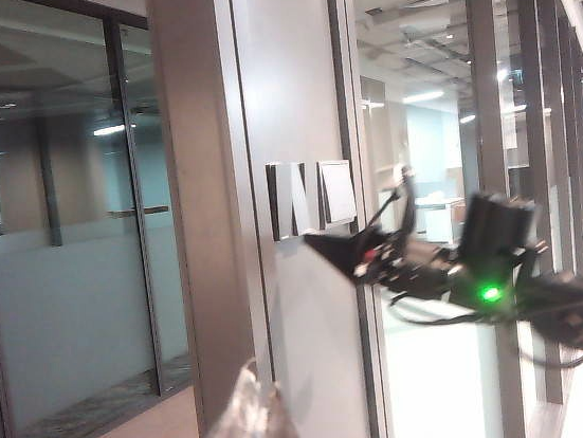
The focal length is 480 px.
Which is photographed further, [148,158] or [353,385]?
[148,158]

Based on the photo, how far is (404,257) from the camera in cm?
44.6

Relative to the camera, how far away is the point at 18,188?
285.2 cm

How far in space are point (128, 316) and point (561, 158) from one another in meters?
3.236

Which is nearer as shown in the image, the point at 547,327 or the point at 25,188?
the point at 547,327

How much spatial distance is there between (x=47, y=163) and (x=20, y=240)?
496mm

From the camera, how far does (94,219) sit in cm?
320.4

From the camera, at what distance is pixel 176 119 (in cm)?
54.1

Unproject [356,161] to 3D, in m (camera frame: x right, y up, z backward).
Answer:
(0.101, 0.090, -0.745)

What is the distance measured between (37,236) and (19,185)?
312mm

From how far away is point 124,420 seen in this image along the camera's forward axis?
3.258m

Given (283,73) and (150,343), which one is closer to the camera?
(283,73)

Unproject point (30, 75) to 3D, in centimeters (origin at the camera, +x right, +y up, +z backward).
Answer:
(-156.8, 86.3, -293.8)

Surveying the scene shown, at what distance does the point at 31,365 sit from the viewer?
282.5cm

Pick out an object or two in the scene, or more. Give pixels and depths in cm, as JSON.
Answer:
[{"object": "switch plate", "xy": [338, 192], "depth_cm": 68.9}, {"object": "grey wall panel", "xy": [277, 84], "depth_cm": 60.8}]

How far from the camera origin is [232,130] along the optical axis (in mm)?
524

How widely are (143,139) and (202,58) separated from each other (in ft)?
10.321

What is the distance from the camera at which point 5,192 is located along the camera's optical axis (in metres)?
2.797
